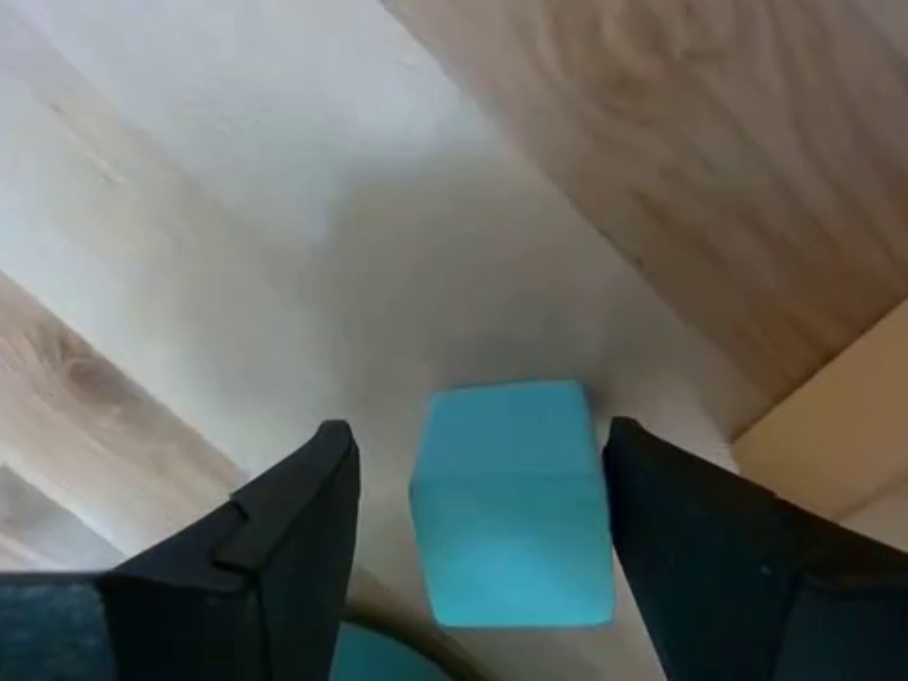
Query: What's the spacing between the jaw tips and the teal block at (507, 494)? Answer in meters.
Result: 0.019 m.
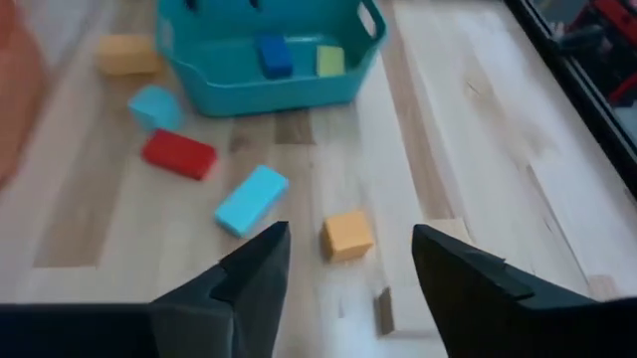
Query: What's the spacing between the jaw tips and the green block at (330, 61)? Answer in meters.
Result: 0.301 m.
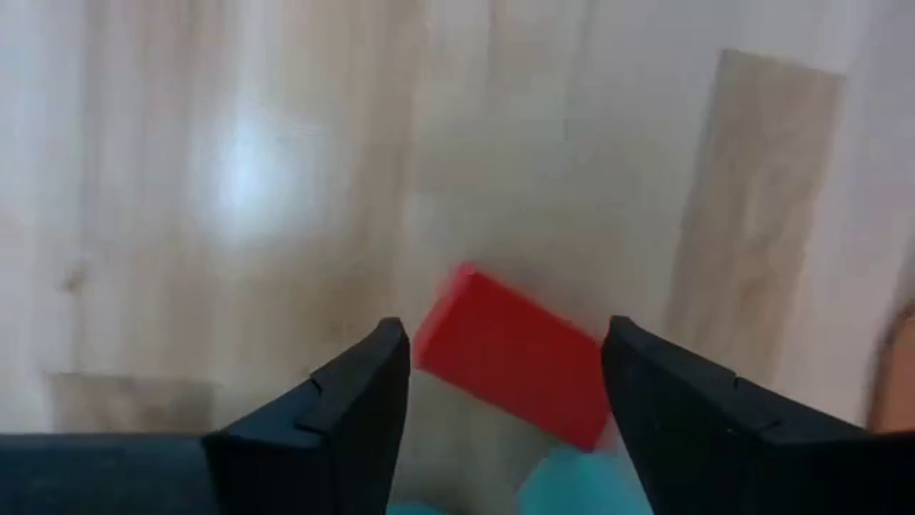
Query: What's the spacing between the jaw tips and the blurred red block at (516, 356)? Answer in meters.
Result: 0.017 m.
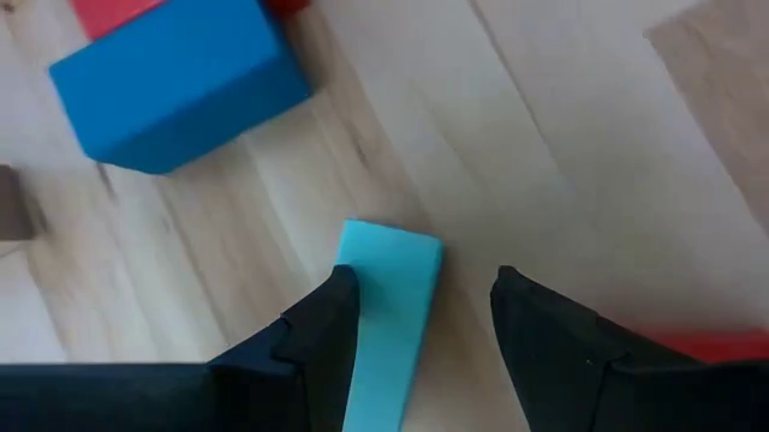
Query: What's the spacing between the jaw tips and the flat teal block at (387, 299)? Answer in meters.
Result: 0.011 m.
